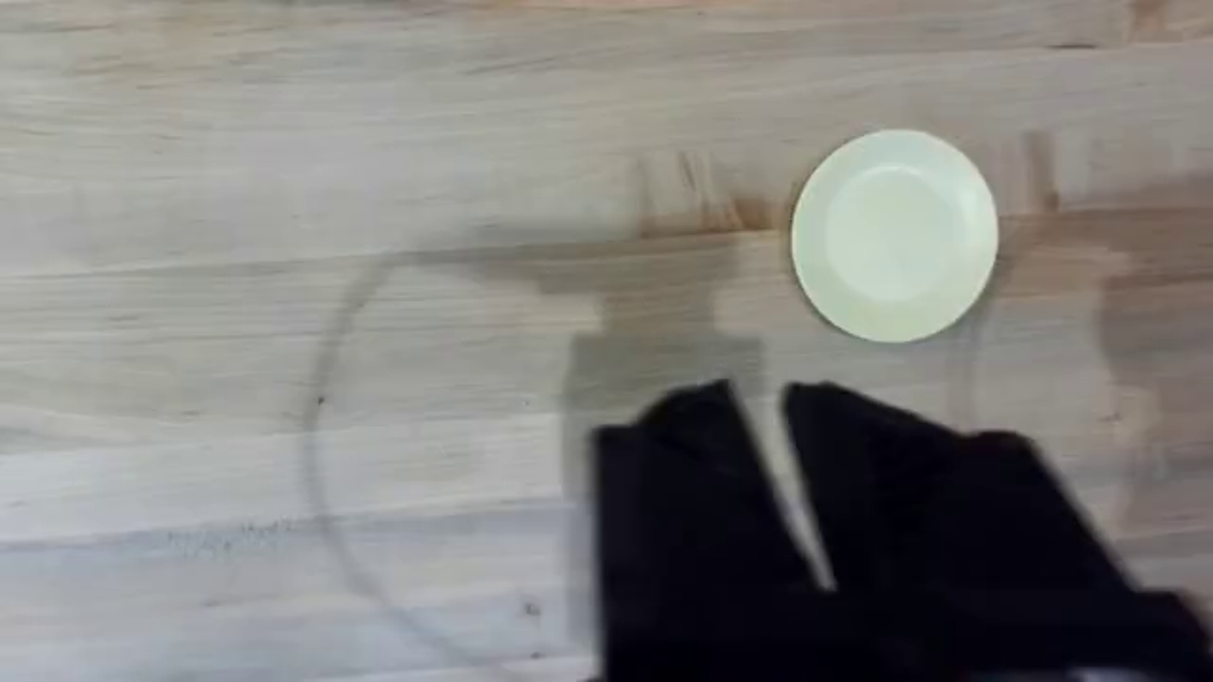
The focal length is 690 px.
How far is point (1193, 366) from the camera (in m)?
0.401
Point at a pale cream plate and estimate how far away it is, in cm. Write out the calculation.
Position in the image: (895, 218)
Edge pixels: (894, 131), (894, 341)
Span in pixels = 341 - 131 = 210 px
Real span ≈ 11.6 cm
Distance from the camera = focal length * real span / span in pixels = 690 * 11.6 / 210 = 38.1 cm
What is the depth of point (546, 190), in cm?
37.3
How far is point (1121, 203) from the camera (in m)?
0.392
